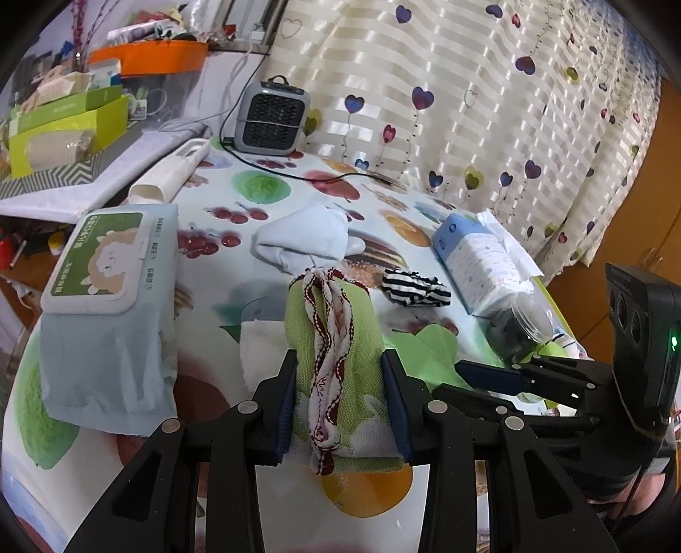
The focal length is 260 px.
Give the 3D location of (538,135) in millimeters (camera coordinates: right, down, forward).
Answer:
(628, -485, 543)

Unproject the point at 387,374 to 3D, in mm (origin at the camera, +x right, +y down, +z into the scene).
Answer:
(19, 34, 98)

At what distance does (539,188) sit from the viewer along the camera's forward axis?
0.668 metres

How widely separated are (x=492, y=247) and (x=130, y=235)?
1.173 ft

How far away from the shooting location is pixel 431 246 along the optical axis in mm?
373

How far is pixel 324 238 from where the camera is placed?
223 millimetres

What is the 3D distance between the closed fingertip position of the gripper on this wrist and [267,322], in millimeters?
64

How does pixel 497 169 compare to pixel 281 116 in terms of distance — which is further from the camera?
pixel 497 169

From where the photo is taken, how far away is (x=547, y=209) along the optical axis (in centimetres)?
72.5

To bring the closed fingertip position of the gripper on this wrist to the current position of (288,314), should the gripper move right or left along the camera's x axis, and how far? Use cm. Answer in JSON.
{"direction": "left", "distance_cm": 2.4}

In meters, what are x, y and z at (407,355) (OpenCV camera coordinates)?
(0.047, 0.046, 0.172)

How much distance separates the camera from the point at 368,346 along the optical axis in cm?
11.3

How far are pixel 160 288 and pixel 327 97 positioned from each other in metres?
0.564

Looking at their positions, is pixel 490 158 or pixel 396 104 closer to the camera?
pixel 396 104

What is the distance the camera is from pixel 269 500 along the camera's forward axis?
109 mm

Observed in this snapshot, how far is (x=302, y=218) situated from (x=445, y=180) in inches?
24.20

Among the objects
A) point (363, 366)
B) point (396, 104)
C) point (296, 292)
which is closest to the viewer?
point (363, 366)

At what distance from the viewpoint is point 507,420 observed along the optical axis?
0.211 feet

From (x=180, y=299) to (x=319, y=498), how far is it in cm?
17.0

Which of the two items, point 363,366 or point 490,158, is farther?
point 490,158

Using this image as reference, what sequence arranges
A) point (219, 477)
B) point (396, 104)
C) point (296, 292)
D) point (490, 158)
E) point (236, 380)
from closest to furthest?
point (219, 477) → point (296, 292) → point (236, 380) → point (396, 104) → point (490, 158)

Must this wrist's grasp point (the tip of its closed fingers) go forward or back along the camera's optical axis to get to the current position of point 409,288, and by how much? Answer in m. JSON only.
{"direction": "forward", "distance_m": 0.108}

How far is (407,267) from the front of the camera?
306 millimetres

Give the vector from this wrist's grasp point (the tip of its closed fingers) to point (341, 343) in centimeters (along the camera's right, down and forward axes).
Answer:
(0.1, -1.3, -2.5)

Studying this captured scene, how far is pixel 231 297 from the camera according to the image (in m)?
0.196

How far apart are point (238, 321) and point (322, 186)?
279mm

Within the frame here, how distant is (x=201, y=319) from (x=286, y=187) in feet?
0.796
